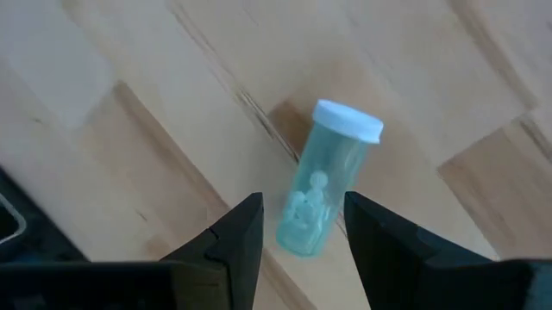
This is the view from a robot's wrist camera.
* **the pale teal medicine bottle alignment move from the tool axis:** 13 mm to the right, 28 mm up
